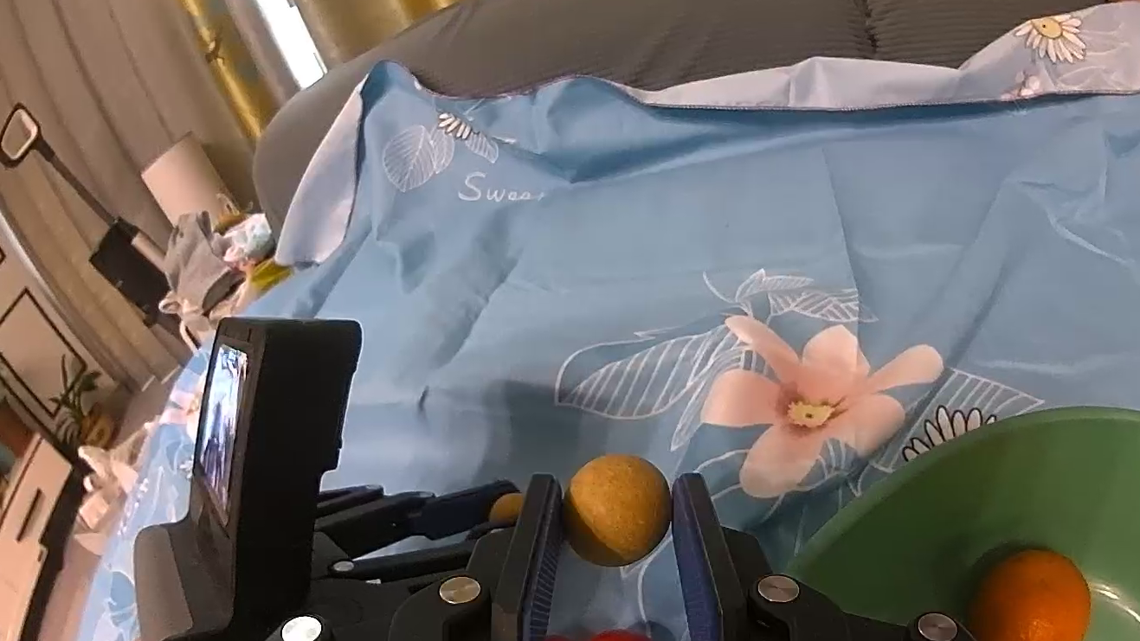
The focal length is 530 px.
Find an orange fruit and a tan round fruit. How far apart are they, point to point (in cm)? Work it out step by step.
Orange fruit: pixel (1031, 612), depth: about 11.0 cm
Tan round fruit: pixel (617, 514), depth: about 11.2 cm
Gap across the image: about 13.2 cm
Depth gap = 11.2 - 11.0 = 0.2 cm
Distance = sqrt(gap across the image^2 + depth gap^2) = sqrt(13.2^2 + 0.2^2) = 13.2 cm
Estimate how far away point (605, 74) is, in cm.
43.9
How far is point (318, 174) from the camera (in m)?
0.527
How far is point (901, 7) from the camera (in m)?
0.352
